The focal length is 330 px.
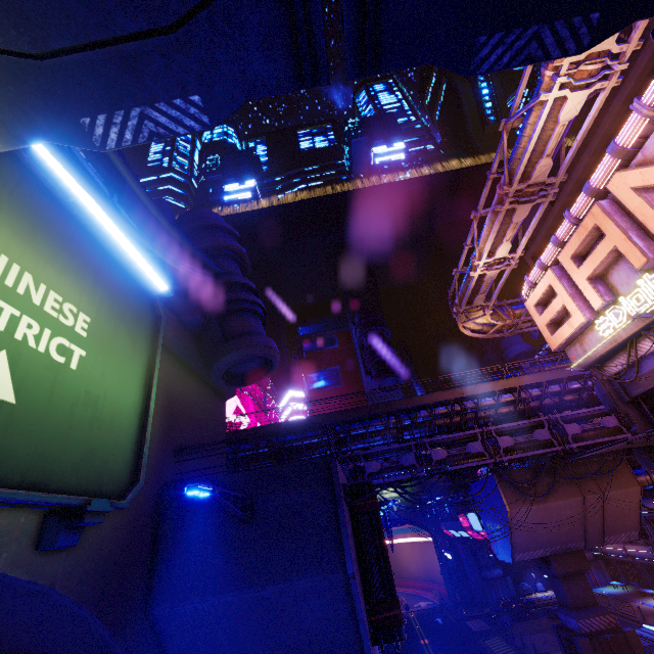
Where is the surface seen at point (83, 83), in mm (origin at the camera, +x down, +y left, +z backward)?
(-2419, 2419, -3246)

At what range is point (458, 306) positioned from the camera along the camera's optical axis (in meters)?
23.8

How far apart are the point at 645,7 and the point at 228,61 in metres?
4.39

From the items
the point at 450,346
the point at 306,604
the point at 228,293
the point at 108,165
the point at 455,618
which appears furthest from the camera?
the point at 450,346

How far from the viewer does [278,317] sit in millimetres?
79312

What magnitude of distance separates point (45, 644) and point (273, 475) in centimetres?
540

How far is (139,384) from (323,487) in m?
5.47

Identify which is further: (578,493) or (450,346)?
(450,346)

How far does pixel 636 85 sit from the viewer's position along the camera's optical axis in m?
14.3

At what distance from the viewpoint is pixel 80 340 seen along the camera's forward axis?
6559mm

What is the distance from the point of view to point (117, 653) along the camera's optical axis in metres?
6.91

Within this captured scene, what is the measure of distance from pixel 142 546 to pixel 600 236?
20.2 m

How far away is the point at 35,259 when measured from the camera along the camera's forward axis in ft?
19.3

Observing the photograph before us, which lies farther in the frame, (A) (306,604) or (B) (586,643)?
(B) (586,643)

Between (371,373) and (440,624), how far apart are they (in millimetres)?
36962

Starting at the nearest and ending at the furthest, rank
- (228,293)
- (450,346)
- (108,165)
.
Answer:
(228,293) < (108,165) < (450,346)

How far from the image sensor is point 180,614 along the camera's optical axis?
7.89 m

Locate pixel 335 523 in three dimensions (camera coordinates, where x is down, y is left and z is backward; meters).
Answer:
(5.02, -0.22, -8.35)

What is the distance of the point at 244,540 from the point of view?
8.39m

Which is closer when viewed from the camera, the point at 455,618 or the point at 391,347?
the point at 455,618

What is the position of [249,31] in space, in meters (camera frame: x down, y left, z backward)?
(-2.83, 0.74, -3.12)

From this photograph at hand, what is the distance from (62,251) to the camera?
656 cm

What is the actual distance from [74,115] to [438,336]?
79.9 m
